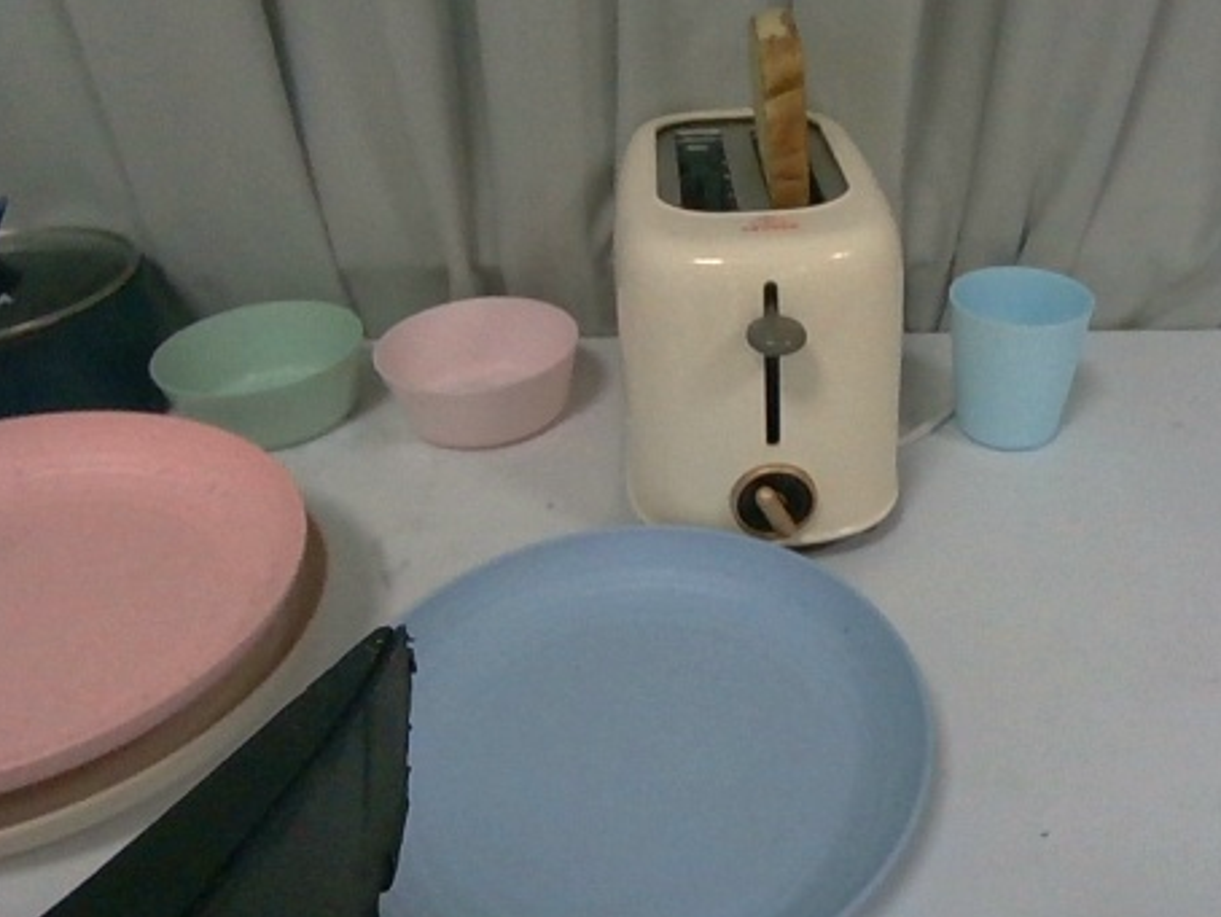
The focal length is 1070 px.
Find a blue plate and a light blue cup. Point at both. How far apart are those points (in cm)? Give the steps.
Blue plate: at (646, 743), depth: about 41.8 cm
Light blue cup: at (1023, 356), depth: about 56.0 cm
Difference in the image plane: about 24.4 cm
Depth difference = 56.0 - 41.8 = 14.2 cm
Total distance = sqrt(difference in the image plane^2 + depth difference^2) = sqrt(24.4^2 + 14.2^2) = 28.2 cm
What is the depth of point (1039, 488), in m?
0.57
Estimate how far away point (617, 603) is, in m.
0.49
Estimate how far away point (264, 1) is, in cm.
59.6
